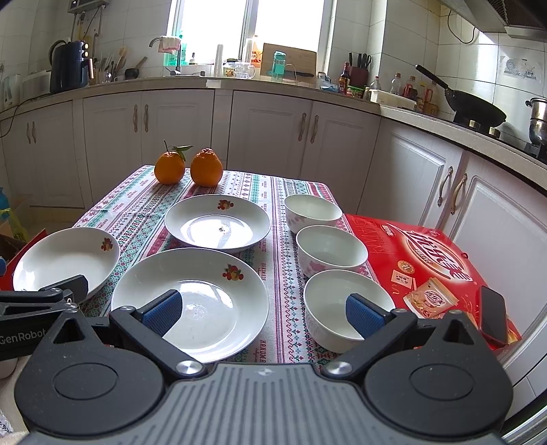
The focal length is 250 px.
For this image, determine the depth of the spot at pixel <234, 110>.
43.7 inches
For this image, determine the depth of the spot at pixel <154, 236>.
16.3 inches
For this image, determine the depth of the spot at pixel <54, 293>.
3.8 inches
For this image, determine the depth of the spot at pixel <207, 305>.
11.9 inches
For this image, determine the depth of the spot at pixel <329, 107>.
43.9 inches
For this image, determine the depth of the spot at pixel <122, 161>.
47.0 inches
